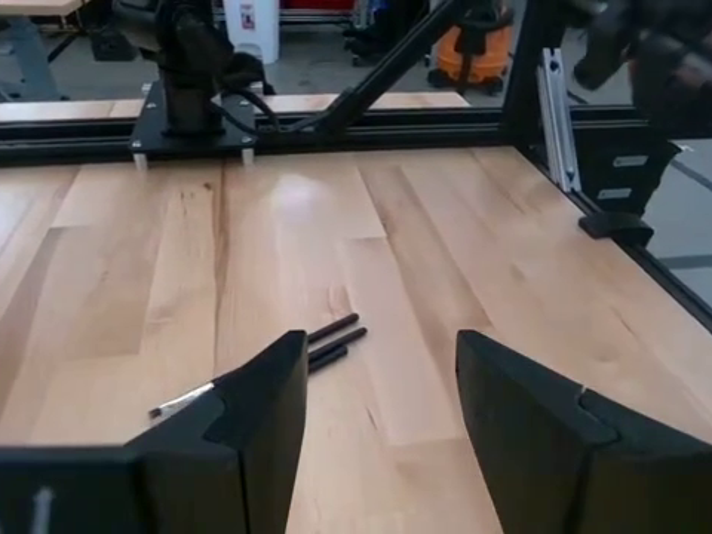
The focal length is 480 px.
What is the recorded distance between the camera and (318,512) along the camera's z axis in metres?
0.226

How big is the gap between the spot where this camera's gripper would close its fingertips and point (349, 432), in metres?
0.167

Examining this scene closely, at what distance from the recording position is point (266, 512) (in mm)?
71

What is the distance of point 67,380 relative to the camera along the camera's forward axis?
0.275m

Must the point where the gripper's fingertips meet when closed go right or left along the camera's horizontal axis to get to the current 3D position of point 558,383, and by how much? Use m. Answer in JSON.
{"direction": "right", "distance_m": 0.026}

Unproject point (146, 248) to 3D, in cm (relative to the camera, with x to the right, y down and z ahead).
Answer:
(-16.8, -1.5, 37.8)

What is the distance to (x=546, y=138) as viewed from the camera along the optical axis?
0.516m

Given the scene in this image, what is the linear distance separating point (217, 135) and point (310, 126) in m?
0.100

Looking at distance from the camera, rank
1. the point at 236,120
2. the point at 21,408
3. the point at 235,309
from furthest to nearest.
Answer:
the point at 236,120, the point at 235,309, the point at 21,408

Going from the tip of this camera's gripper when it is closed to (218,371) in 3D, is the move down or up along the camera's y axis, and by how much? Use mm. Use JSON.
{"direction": "down", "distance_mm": 43}

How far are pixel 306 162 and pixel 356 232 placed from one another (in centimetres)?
14.0

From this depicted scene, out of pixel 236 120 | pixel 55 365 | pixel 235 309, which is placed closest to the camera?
pixel 55 365

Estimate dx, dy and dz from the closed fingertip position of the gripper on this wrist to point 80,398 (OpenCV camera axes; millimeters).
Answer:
(-163, 54, 156)

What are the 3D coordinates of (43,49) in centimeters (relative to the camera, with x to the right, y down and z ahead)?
(-117.7, -82.0, 176.1)

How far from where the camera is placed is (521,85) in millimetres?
534

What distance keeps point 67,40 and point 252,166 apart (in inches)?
120.26

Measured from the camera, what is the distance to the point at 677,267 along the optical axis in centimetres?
182.3

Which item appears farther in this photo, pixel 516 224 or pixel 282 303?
pixel 516 224

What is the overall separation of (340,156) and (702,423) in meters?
0.391

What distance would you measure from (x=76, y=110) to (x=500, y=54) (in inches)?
119.76

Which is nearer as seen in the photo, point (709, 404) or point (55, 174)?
point (709, 404)

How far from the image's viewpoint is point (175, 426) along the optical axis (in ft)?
0.209

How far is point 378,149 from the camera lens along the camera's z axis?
0.543 m

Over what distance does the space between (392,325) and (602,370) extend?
13.6 centimetres

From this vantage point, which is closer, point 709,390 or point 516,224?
point 709,390

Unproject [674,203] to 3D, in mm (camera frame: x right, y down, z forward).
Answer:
(1443, -286, 2212)

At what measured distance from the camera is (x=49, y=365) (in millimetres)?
281
